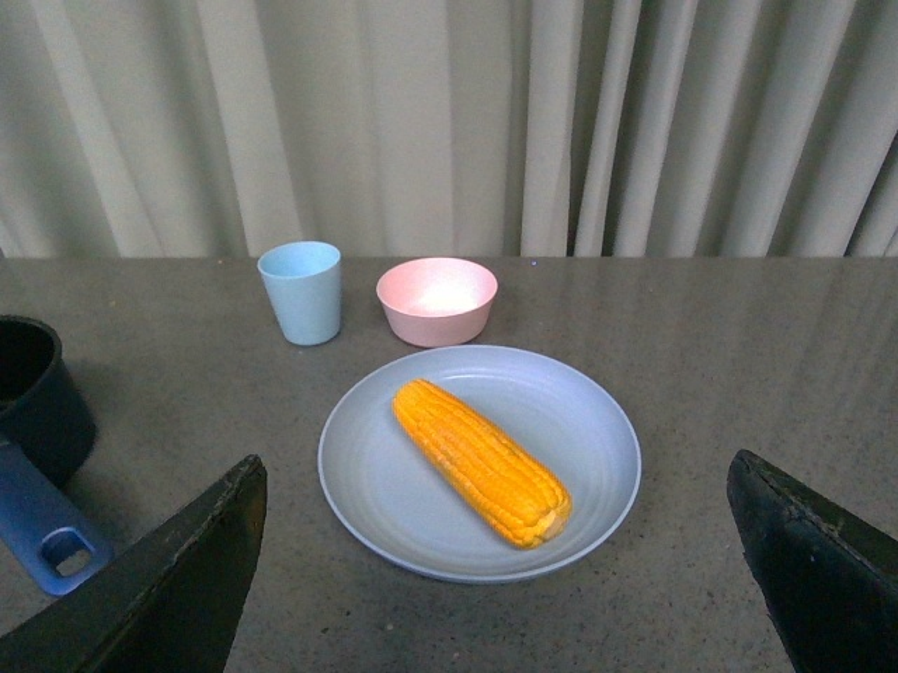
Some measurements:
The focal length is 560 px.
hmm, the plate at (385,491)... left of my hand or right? left
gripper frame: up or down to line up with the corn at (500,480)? down
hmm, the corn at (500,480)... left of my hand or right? right
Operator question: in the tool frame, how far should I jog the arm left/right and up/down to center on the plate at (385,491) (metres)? 0.053 metres left; 0.211 metres down
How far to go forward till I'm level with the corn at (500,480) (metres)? 0.178 metres
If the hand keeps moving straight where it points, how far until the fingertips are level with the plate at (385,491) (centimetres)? 20.6 centimetres
